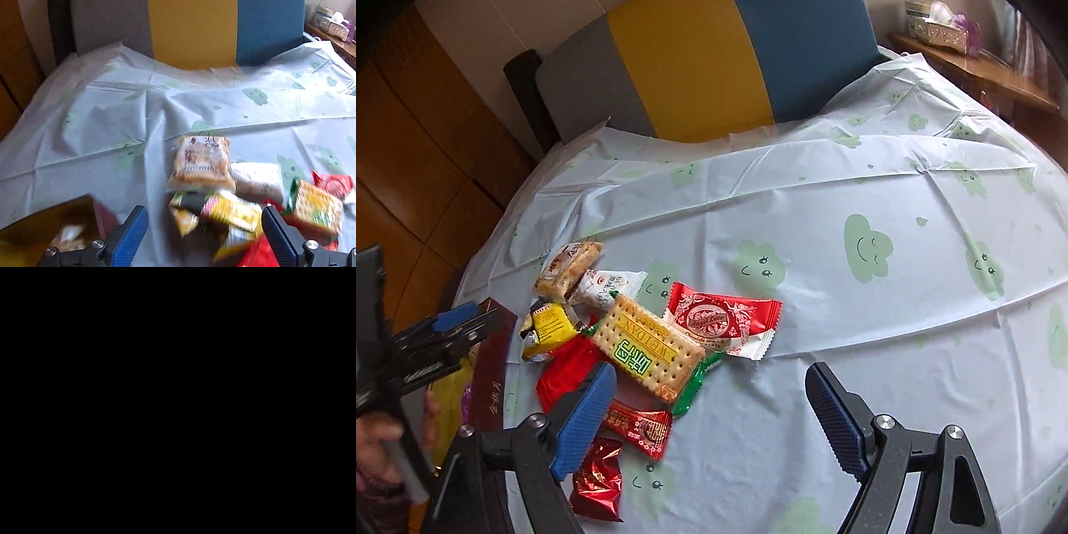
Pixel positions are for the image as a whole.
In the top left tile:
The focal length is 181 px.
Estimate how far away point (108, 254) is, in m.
0.07
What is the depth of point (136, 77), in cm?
38.2
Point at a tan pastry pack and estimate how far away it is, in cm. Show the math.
Position in the image: (201, 163)
Endpoints: (173, 163), (230, 164)
Size in pixels = √((230 - 173)² + (164 - 163)²) = 57 px
Physical size ≈ 6.5 cm
Depth = focal length × physical size / size in pixels = 181 × 6.5 / 57 = 20.6 cm
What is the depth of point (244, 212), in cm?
16.8
